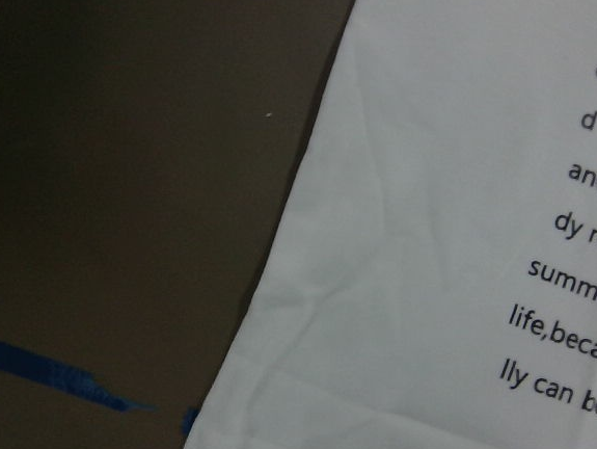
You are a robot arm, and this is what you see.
Estimate depth: the spot at pixel (497, 52).
Around 0.200 m.
the depth at the spot at pixel (222, 340)?
Around 0.186 m.
Estimate how far from the lens the spot at pixel (325, 263) is.
Around 0.191 m.
What is the depth value of the spot at pixel (169, 222)?
Around 0.181 m.
